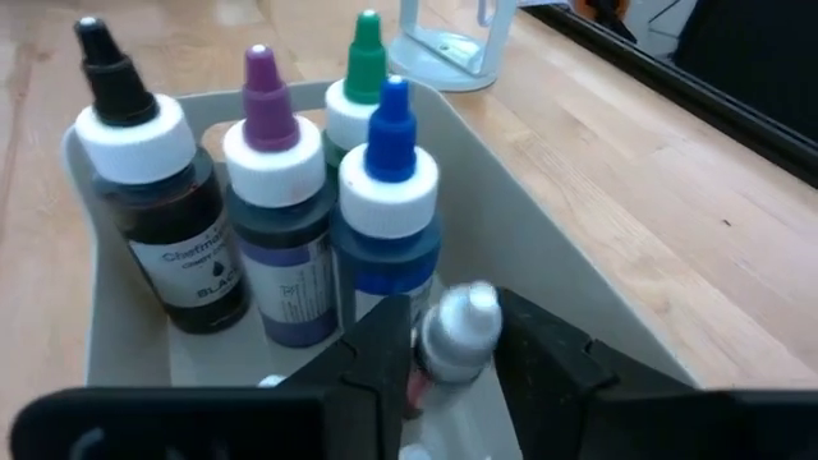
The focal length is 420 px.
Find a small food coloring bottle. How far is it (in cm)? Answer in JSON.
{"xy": [157, 187], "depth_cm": 12.3}
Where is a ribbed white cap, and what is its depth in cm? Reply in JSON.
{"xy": [276, 178], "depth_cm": 11.1}
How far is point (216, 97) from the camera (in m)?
0.161
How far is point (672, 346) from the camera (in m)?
0.196
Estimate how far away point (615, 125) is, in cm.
33.6
